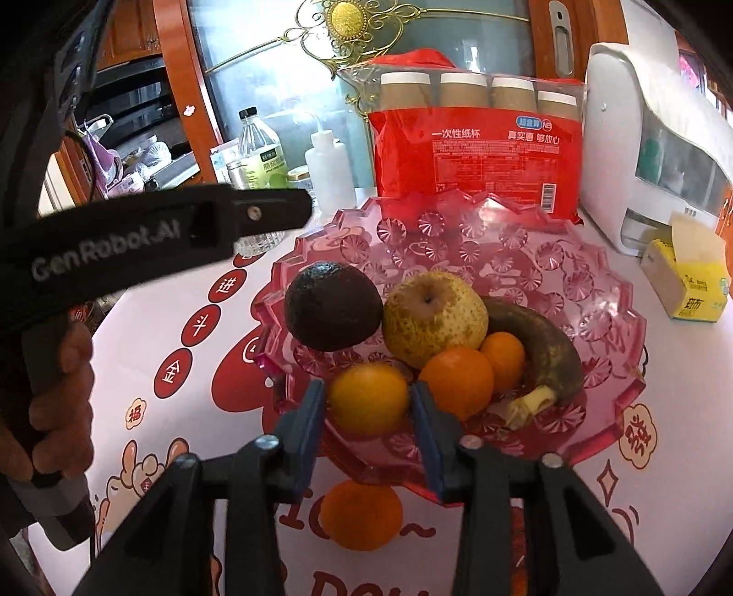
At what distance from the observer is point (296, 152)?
42.2 cm

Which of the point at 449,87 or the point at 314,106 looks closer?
the point at 449,87

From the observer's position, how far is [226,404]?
0.209 m

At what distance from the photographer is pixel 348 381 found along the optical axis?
0.366 feet

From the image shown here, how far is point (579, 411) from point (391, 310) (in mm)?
129

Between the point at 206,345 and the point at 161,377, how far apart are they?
6.7 cm

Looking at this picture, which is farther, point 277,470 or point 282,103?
point 282,103

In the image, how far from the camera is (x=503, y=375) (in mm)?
151

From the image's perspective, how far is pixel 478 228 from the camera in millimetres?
257

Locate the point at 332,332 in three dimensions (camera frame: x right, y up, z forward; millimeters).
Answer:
(-20, -9, 157)

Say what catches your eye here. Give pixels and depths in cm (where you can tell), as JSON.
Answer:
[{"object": "avocado", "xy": [334, 306], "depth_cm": 15.4}, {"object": "browned banana", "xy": [545, 348], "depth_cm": 14.0}, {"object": "speckled yellow round pear", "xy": [435, 317], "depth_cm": 15.9}, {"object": "yellow-orange mandarin", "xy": [368, 397], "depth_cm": 10.5}, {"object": "yellow tissue box", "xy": [687, 284]}]

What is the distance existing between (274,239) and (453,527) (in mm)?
381

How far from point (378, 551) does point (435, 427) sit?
0.111 metres

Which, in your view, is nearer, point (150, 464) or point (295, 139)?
point (150, 464)

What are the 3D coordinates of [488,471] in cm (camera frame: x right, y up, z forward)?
(3.3, -4.2, 6.2)

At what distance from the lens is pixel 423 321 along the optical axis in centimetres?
16.2

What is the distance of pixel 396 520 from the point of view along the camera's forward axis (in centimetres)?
11.6

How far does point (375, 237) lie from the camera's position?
0.863 ft
